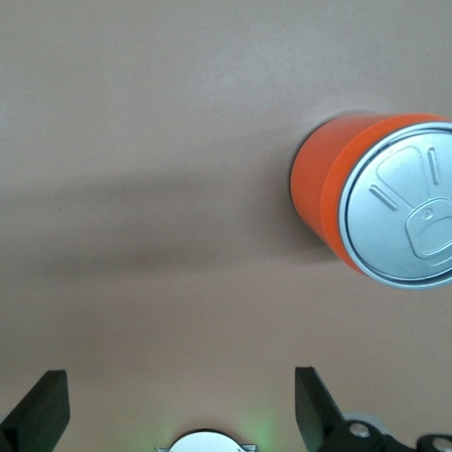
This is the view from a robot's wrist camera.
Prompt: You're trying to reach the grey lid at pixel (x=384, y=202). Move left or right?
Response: right

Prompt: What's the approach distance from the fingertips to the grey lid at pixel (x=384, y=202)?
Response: roughly 212 millimetres

